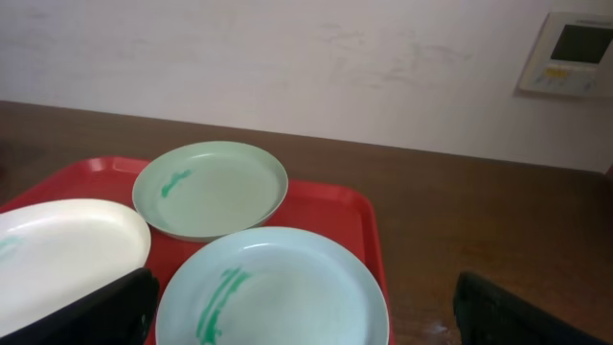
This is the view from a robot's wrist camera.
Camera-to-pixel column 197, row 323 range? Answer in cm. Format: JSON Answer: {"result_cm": 25.4}
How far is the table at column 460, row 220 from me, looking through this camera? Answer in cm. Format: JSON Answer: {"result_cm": 42.2}
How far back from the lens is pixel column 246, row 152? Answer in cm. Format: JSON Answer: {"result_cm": 46.5}
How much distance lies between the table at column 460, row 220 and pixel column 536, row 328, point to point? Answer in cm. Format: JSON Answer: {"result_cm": 39.8}
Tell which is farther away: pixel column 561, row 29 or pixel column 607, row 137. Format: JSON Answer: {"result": "pixel column 607, row 137"}
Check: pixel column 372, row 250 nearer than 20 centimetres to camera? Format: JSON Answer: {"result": false}
